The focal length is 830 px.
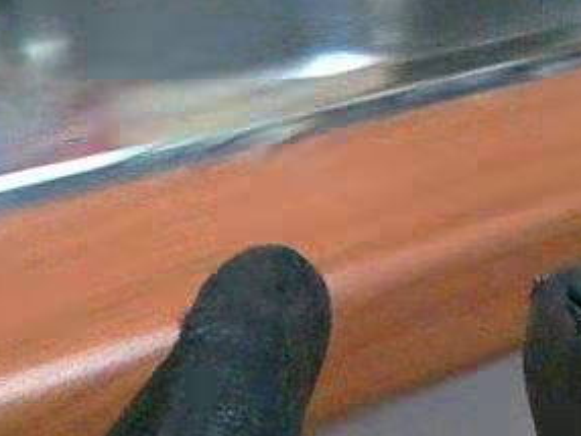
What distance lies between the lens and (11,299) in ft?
0.542

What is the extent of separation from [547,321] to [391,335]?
8.5 centimetres

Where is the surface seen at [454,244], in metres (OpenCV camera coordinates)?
(0.036, 0.006, 0.180)

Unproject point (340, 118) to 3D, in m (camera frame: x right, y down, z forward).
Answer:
(0.014, -0.028, 0.231)

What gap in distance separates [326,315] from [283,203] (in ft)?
0.305

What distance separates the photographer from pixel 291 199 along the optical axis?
0.640 ft

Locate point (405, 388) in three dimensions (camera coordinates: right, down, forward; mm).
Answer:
(26, 38, 182)

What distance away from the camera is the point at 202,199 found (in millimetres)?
197

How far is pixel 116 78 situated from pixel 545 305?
548mm

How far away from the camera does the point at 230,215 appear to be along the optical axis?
18.9cm

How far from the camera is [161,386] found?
7.3 cm

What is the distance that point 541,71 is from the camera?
25.8 centimetres

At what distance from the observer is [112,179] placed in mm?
206

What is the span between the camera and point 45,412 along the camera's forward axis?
146 millimetres

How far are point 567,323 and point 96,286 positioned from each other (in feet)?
0.356

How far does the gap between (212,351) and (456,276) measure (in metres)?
0.112

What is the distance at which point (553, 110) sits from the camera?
0.774 feet

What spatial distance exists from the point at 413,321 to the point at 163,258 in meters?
0.055
